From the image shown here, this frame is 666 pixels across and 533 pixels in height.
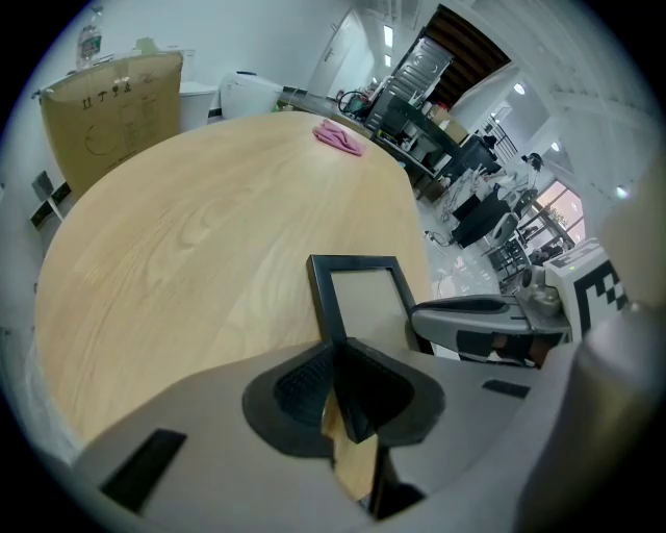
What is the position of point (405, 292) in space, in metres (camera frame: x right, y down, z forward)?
(0.069, 0.028, 0.150)

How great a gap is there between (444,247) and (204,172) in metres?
1.939

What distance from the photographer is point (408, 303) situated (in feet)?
0.477

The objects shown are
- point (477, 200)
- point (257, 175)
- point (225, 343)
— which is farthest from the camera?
point (477, 200)

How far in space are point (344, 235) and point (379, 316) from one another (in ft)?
0.337

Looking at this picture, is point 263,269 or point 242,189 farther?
point 242,189

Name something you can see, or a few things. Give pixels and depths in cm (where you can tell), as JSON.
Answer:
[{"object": "cardboard box", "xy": [109, 98]}, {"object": "pink cloth", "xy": [338, 136], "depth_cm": 36.7}, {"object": "desk", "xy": [187, 229]}]

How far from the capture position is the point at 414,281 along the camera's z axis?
20.5cm

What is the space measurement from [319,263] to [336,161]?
0.898 ft

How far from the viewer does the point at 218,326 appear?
0.293 feet

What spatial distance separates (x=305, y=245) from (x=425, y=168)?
2187mm

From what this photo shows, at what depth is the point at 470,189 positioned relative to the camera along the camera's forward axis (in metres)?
1.534

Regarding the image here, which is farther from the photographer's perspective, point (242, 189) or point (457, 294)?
point (457, 294)

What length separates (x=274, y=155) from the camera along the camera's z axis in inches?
8.61

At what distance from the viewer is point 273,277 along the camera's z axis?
0.125 metres

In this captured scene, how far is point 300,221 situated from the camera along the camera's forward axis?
0.170 meters

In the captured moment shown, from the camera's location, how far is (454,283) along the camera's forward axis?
49.98 inches

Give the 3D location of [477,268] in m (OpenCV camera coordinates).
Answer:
(2.077, 0.058, 1.883)
